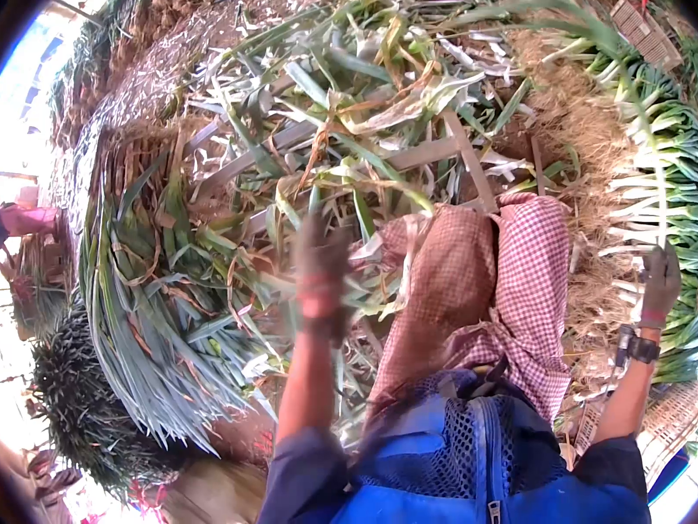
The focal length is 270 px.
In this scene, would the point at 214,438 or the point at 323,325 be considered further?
the point at 214,438

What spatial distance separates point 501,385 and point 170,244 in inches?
28.44

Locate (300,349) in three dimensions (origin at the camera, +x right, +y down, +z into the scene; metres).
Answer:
(-0.064, 0.114, 0.337)

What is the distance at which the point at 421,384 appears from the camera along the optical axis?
0.370 m

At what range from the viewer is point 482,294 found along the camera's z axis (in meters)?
0.407

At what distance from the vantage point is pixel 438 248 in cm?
43.1

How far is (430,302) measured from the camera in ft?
1.353

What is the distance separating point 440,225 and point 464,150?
18.8 centimetres

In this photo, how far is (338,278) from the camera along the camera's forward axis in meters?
0.371

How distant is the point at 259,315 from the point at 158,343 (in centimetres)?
33.9

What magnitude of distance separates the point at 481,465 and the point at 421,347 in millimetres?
238

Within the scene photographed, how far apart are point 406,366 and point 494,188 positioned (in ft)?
2.122

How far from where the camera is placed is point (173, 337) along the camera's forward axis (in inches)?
20.46

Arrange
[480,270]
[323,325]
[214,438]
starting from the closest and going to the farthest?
[323,325] → [480,270] → [214,438]

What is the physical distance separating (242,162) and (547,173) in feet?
3.053

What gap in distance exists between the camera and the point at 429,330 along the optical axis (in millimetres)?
400

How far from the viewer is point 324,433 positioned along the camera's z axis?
30.1cm

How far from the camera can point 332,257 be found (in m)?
0.355

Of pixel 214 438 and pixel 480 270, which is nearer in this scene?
pixel 480 270

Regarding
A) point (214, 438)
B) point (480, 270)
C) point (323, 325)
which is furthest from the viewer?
point (214, 438)

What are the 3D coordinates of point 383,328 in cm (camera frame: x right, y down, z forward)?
(9.3, 18.2, 71.3)

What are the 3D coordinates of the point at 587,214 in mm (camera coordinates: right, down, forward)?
(747, -157, 581)
